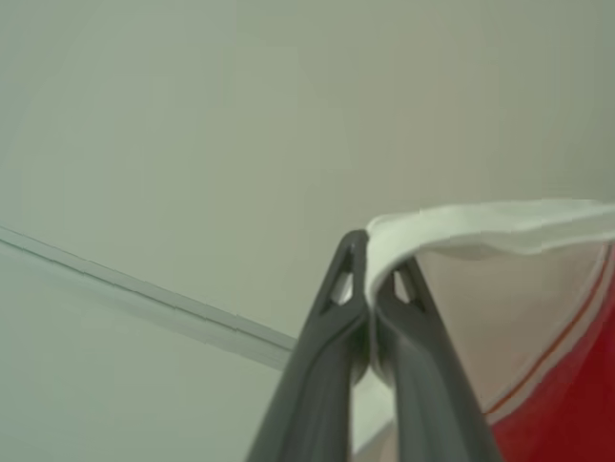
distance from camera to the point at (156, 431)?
approx. 29.3 inches

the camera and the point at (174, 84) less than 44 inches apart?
yes

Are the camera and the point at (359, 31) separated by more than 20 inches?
no

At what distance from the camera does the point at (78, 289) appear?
approx. 24.6 inches

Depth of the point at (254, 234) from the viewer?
approx. 21.4 inches

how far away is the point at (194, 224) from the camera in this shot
approx. 21.7 inches

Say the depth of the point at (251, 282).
approx. 22.7 inches

